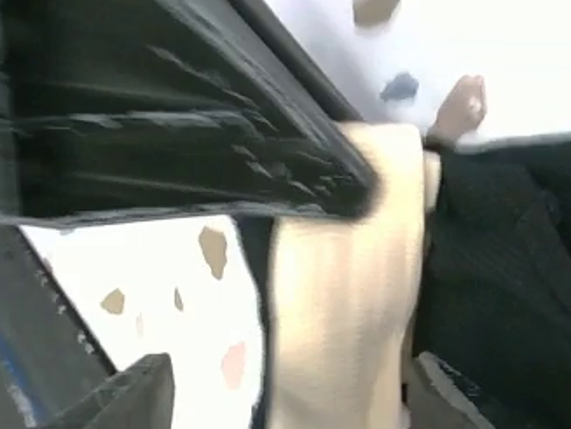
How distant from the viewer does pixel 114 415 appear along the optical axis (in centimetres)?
10.2

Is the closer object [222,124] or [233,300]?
[222,124]

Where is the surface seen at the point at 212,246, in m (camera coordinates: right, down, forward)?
(-0.026, 0.012, 0.241)

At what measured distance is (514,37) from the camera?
0.538 feet

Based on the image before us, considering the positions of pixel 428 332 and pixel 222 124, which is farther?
pixel 428 332

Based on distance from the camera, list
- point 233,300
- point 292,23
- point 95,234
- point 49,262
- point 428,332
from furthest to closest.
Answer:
point 49,262 → point 95,234 → point 233,300 → point 292,23 → point 428,332

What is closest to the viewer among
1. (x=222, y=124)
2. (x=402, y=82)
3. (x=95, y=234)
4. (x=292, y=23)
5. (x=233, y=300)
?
(x=222, y=124)

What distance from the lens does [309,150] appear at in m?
0.15

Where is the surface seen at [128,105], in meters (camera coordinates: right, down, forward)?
(-0.031, -0.021, 0.139)

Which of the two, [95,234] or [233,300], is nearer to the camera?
[233,300]

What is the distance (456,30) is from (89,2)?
9.1 centimetres

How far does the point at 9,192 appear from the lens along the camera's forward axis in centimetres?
13.7

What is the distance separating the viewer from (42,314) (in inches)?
12.65

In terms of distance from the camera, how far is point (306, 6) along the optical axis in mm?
206

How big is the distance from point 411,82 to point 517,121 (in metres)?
0.03

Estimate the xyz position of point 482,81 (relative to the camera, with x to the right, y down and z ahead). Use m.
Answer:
(0.048, -0.032, 0.170)

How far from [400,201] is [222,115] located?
0.150 feet

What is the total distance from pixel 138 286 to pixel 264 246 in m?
0.12

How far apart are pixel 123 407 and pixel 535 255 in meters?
0.09

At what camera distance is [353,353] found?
15.6 centimetres

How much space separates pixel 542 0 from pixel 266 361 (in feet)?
0.34

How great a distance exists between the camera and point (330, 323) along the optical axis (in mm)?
156

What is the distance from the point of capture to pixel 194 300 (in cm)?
24.9
